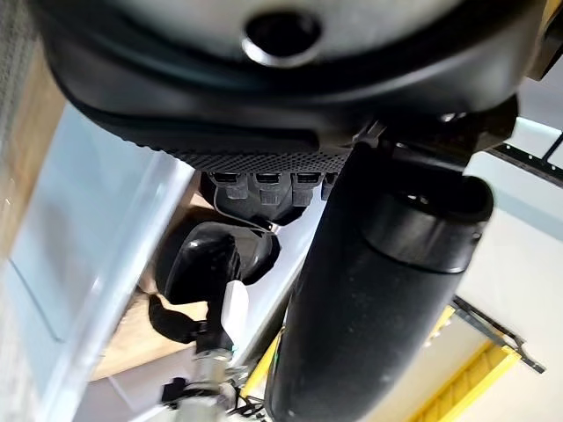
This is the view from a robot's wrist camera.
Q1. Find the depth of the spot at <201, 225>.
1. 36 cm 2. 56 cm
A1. 1

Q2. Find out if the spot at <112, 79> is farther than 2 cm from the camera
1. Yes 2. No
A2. 1

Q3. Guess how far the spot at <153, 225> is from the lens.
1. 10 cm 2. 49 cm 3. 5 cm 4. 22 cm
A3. 4

